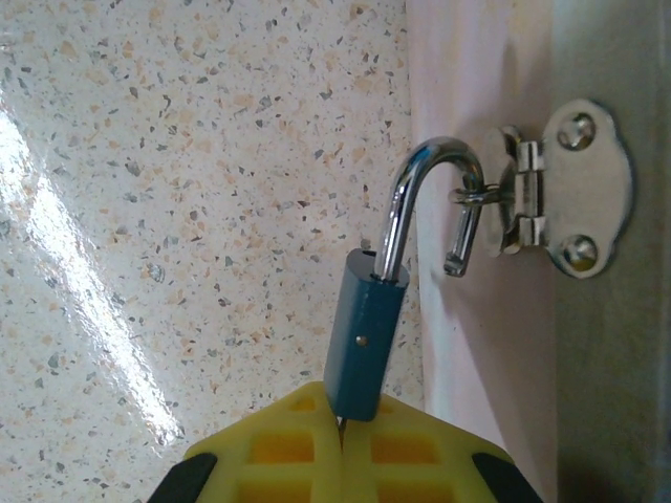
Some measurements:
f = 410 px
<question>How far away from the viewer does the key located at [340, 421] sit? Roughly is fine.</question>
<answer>7 centimetres.</answer>
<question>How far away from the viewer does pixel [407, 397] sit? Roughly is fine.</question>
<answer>14 centimetres.</answer>
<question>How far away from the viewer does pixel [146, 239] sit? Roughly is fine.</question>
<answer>12 centimetres.</answer>
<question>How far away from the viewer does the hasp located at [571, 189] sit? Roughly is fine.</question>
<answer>5 centimetres.</answer>
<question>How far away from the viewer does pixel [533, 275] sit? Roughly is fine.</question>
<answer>6 centimetres.</answer>
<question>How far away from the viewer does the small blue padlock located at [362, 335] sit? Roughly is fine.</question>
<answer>7 centimetres.</answer>
